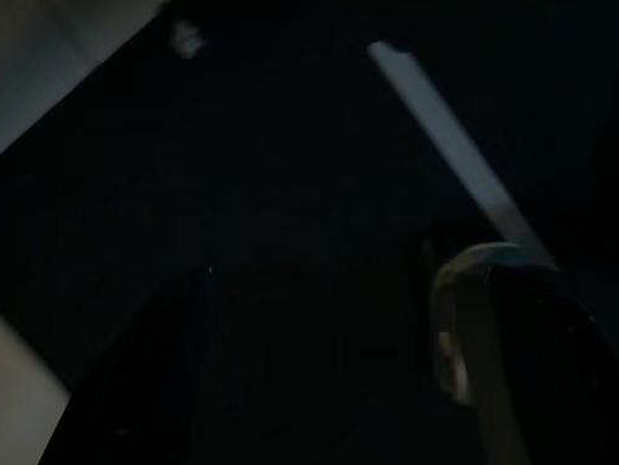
What is the distance between the camera and the surface at <348, 276>? -> I'd estimate 585 millimetres.
Estimate depth: the surface at <471, 232>. -> About 565 millimetres.
Report the depth value at the surface at <386, 233>. -> Estimated at 573 millimetres.
How far is the surface at <471, 232> located from the surface at <348, 276>? -> ~152 millimetres
Give me the depth of the surface at <180, 25>. -> The surface at <180, 25> sits about 550 millimetres away.
How far does the camera sit from the surface at <351, 61>? -> 541 millimetres.
